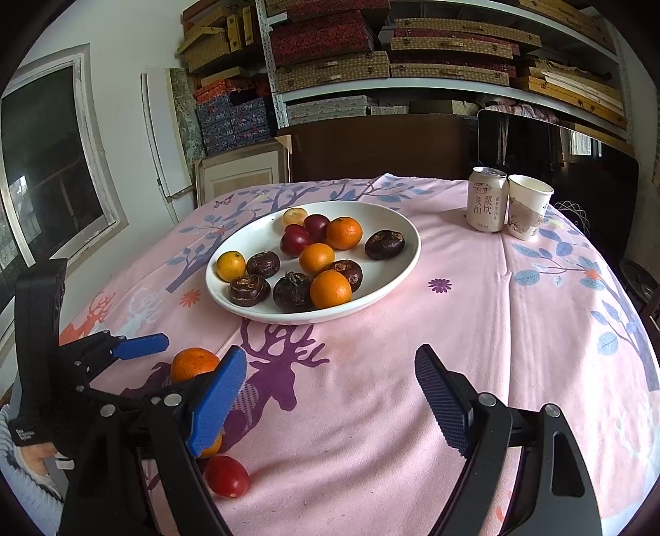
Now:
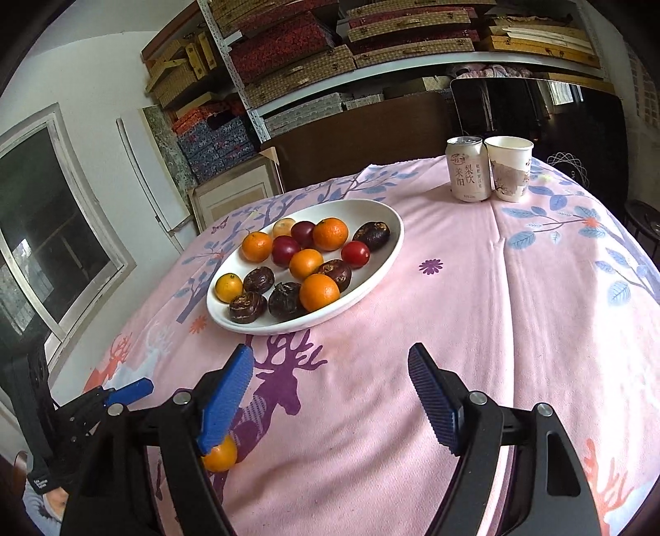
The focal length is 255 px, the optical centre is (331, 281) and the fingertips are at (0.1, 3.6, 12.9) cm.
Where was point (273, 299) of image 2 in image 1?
[280, 286]
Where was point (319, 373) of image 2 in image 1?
[319, 372]
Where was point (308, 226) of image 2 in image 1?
[322, 220]
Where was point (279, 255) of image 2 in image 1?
[289, 243]
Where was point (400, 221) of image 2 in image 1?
[418, 235]
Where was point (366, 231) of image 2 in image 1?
[382, 238]
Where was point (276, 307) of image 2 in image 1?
[282, 296]
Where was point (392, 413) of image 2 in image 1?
[391, 422]
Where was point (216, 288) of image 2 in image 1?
[218, 264]
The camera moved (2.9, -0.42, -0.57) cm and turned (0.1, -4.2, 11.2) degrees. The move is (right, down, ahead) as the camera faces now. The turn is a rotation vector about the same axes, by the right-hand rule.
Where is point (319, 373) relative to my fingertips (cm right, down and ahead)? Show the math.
Same point in image 1: (319, 372)
Lens distortion: small
Without the rotation = (319, 372) rotated by (-0.1, 4.2, -11.2) degrees = (356, 371)
Disparity in x = 356 - 319 = 37 px
Pixels from centre = 356 - 331 = 25 px
Depth = (focal length * move right - pixels from centre * move ahead) / disparity = (255 * 2.9 - 25 * (-0.57)) / 37 = (739.5 - (-14.25)) / 37 = 753.75 / 37 = 20.4 cm
Right of the camera ~ -1.0 cm
Down from the camera ~ 7.8 cm
From the fingertips = (right, down, depth) - fingertips = (-1.0, 7.8, 20.4) - (0.1, 3.6, 12.9) = (-1.1, 4.2, 7.5) cm
Between the fingers? no
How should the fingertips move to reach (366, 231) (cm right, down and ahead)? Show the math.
Same point in image 1: (382, 238)
Lens distortion: small
Without the rotation = (382, 238) rotated by (-0.1, 4.2, -11.2) degrees = (392, 227)
Disparity in x = 392 - 366 = 26 px
Pixels from centre = 392 - 331 = 61 px
Depth = (focal length * move right - pixels from centre * move ahead) / disparity = (255 * 2.9 - 61 * (-0.57)) / 26 = (739.5 - (-34.77)) / 26 = 774.27 / 26 = 29.8 cm
Right of the camera ~ 4.1 cm
Down from the camera ~ -6.0 cm
From the fingertips = (right, down, depth) - fingertips = (4.1, -6.0, 29.8) - (0.1, 3.6, 12.9) = (4.0, -9.6, 16.9) cm
Between the fingers? no
